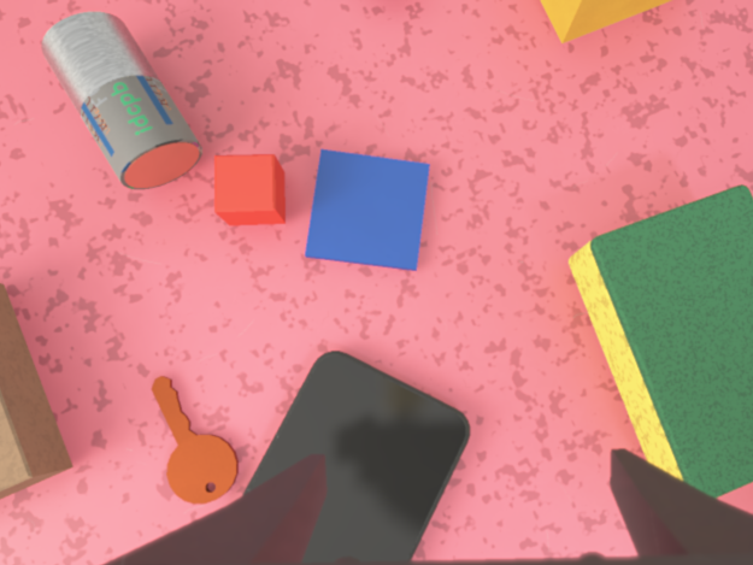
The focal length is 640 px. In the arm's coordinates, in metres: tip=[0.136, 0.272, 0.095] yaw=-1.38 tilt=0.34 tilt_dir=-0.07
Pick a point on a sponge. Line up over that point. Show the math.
Sponge: at (710, 343)
Going straight down, the gripper lands at: (442, 434)
Error right in the picture ≈ 0.098 m
Error up in the picture ≈ 0.033 m
Picture right, in the arm's axes = (cos(yaw), sin(yaw)) = (cos(-1.38), sin(-1.38)) = (0.190, -0.982)
Picture up, in the arm's axes = (-sin(yaw), cos(yaw)) = (0.982, 0.190)
Move = error right * picture right + error up * picture up = 0.098 * (0.190, -0.982) + 0.033 * (0.982, 0.190) = (0.051, -0.090) m
Goal = tip + move = (0.136, 0.272) + (0.051, -0.090) = (0.187, 0.182) m
Distance to move = sqrt(0.051^2 + (-0.090)^2) = 0.103 m
Lined up before the move (within 0.02 m)? 0.103 >= 0.02, so no
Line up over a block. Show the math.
Block: at (249, 189)
Going straight down, the gripper lands at: (442, 434)
Error right in the picture ≈ -0.075 m
Error up in the picture ≈ 0.096 m
Picture right, in the arm's axes = (cos(yaw), sin(yaw)) = (cos(-1.38), sin(-1.38)) = (0.190, -0.982)
Picture up, in the arm's axes = (-sin(yaw), cos(yaw)) = (0.982, 0.190)
Move = error right * picture right + error up * picture up = -0.075 * (0.190, -0.982) + 0.096 * (0.982, 0.190) = (0.080, 0.092) m
Goal = tip + move = (0.136, 0.272) + (0.080, 0.092) = (0.216, 0.364) m
Distance to move = sqrt(0.080^2 + 0.092^2) = 0.122 m
Lined up before the move (within 0.02 m)? 0.122 >= 0.02, so no
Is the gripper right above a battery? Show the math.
Battery: at (121, 99)
Going straight down, the gripper lands at: (442, 434)
Error right in the picture ≈ -0.120 m
Error up in the picture ≈ 0.127 m
Picture right, in the arm's axes = (cos(yaw), sin(yaw)) = (cos(-1.38), sin(-1.38)) = (0.190, -0.982)
Picture up, in the arm's axes = (-sin(yaw), cos(yaw)) = (0.982, 0.190)
Move = error right * picture right + error up * picture up = -0.120 * (0.190, -0.982) + 0.127 * (0.982, 0.190) = (0.102, 0.142) m
Goal = tip + move = (0.136, 0.272) + (0.102, 0.142) = (0.238, 0.414) m
Distance to move = sqrt(0.102^2 + 0.142^2) = 0.175 m
Lined up (within 0.02 m)? 0.175 >= 0.02, so no
